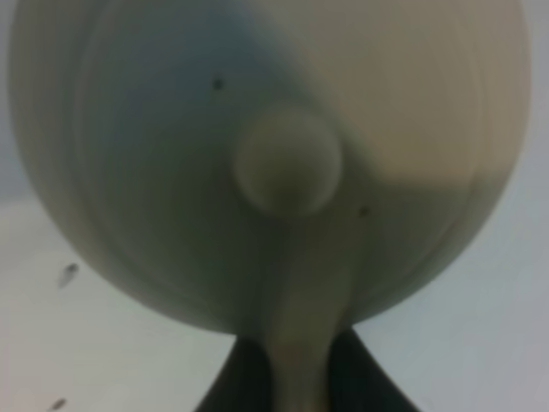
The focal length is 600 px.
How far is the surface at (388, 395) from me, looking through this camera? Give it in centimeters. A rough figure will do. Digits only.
9
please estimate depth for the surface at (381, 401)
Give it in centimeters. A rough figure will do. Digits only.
9
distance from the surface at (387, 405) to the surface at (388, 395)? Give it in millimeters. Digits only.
3
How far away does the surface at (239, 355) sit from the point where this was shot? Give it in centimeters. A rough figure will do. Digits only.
10
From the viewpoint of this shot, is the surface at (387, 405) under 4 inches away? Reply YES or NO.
YES
